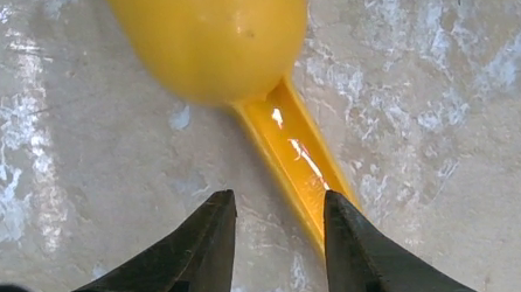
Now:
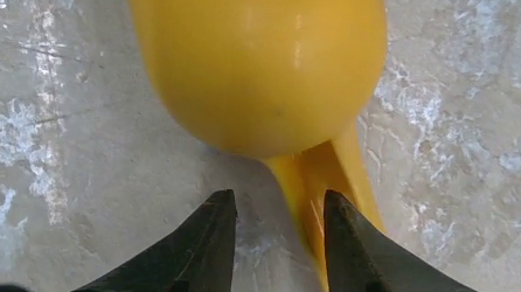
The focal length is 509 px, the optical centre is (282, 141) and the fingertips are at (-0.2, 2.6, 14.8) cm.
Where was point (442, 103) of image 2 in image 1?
[363, 76]
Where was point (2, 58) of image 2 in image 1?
[6, 62]
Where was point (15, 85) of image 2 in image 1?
[17, 83]
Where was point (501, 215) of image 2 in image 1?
[426, 167]
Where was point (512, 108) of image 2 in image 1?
[422, 76]
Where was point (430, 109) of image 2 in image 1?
[354, 81]
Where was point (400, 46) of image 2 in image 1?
[323, 31]
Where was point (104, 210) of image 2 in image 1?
[95, 182]
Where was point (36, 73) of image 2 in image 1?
[34, 72]
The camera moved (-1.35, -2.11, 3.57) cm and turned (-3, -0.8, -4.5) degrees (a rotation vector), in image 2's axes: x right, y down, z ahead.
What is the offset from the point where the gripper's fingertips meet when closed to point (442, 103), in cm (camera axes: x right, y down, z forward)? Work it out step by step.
In image 1: (363, 76)
Lens distortion: small
Without the rotation = (363, 76) rotated by (3, 0.8, 4.5) degrees = (377, 55)
Parallax in x = 377 − 442 = -65 px
Pixels from centre = 377 − 282 = 95 px
Depth = (focal length × move right − pixels from centre × move ahead) ÷ parallax = (509 × (-1.35) − 95 × 3.57) ÷ (-65) = (-687.15 − 339.15) ÷ (-65) = -1026.3 ÷ (-65) = 15.8 cm
Right of the camera = (x − centre x) × depth ÷ focal length = (442 − 282) × 15.8 ÷ 509 = 5.0 cm
Down from the camera = (y − centre y) × depth ÷ focal length = (103 − 141) × 15.8 ÷ 509 = -1.2 cm
From the fingertips = (right, down, depth) − fingertips = (5.0, -1.2, 15.8) − (-0.2, 2.6, 14.8) = (5.2, -3.8, 1.0) cm
Would the fingertips close on that exact spot? no
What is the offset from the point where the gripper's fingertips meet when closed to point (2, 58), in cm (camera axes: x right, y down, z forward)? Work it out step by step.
In image 1: (6, 62)
Lens distortion: small
Without the rotation = (6, 62) rotated by (3, 0.8, 4.5) degrees = (20, 14)
Parallax in y = 14 − 58 = -44 px
Pixels from centre = 14 − 141 = -127 px
Depth = (focal length × move down − pixels from centre × move ahead) ÷ parallax = (509 × (-2.11) − (-127) × 3.57) ÷ (-44) = (-1073.99 − (-453.39)) ÷ (-44) = -620.6 ÷ (-44) = 14.1 cm
Right of the camera = (x − centre x) × depth ÷ focal length = (2 − 282) × 14.1 ÷ 509 = -7.8 cm
Down from the camera = (y − centre y) × depth ÷ focal length = (58 − 141) × 14.1 ÷ 509 = -2.3 cm
From the fingertips = (right, down, depth) − fingertips = (-7.8, -2.3, 14.1) − (-0.2, 2.6, 14.8) = (-7.6, -4.9, -0.7) cm
Would the fingertips close on that exact spot? no
